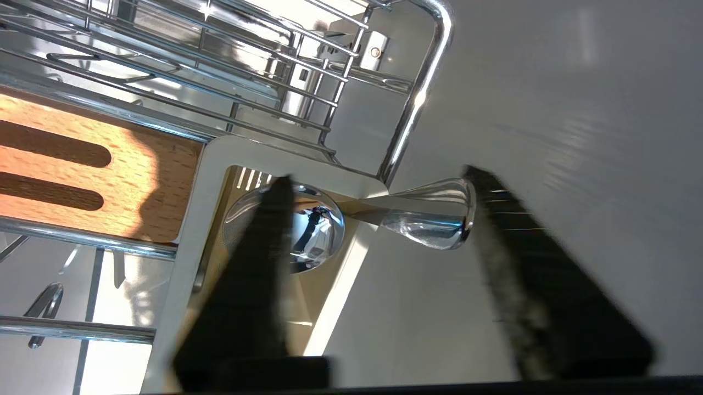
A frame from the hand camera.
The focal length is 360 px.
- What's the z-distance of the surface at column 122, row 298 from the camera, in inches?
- 31.4 in
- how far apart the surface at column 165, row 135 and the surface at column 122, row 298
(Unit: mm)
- 836 mm
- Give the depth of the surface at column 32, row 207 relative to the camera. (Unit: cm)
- 12.7 cm
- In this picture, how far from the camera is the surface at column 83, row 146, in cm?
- 12.4 cm
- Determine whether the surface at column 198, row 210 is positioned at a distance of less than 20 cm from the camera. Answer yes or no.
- yes
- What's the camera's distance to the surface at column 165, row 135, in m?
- 0.131 m
